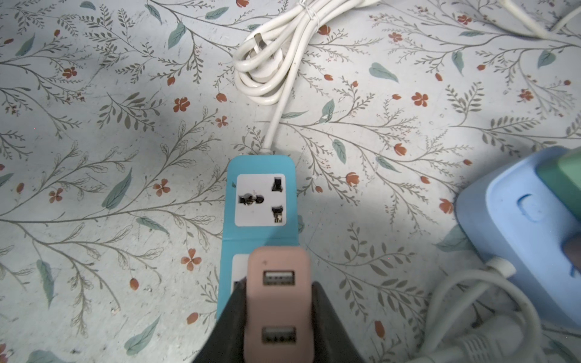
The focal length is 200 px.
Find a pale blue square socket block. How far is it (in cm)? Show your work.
Location: (241, 238)
Endpoints: (222, 234), (298, 240)
Apparent span = √((298 - 222)² + (240 - 234)²) = 76 px
Physical span ≈ 4.8 cm
Distance = focal length · physical span / apparent span = 200 · 4.8 / 76 = 12.6 cm
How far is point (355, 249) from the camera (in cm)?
15.6
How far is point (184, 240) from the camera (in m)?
0.158
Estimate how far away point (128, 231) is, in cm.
16.0
